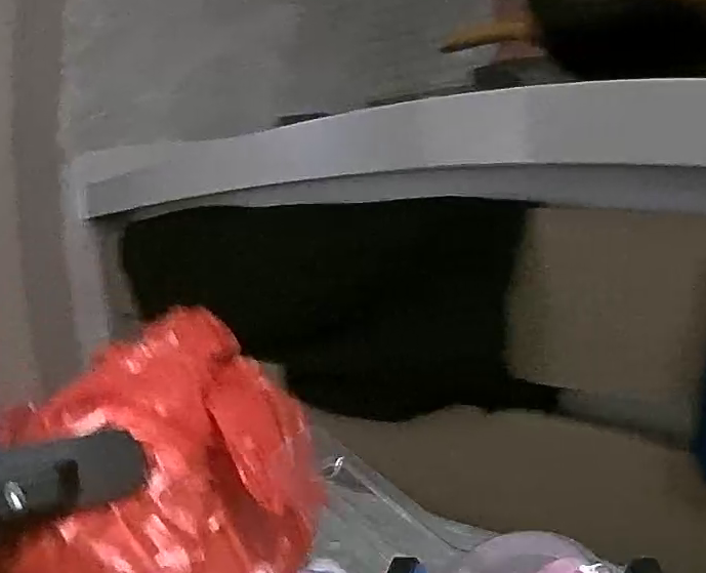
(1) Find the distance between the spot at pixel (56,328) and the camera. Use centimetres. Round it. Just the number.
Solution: 96
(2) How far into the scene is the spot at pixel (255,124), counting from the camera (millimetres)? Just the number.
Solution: 1208
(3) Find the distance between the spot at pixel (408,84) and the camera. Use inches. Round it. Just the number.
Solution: 48
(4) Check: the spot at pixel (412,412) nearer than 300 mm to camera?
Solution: No.
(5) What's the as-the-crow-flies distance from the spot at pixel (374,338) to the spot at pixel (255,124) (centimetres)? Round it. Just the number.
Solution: 80
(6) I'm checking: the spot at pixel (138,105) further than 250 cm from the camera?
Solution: No.
